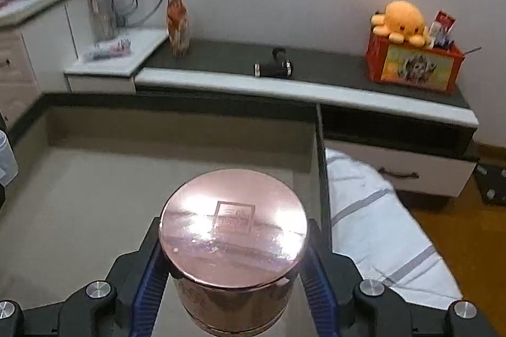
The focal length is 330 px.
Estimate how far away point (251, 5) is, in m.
1.197
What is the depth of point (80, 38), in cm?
117.7
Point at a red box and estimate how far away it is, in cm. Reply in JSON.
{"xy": [427, 68], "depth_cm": 96.7}
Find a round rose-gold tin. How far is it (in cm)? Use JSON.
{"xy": [233, 228], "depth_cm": 9.6}
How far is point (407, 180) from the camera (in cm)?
105.5
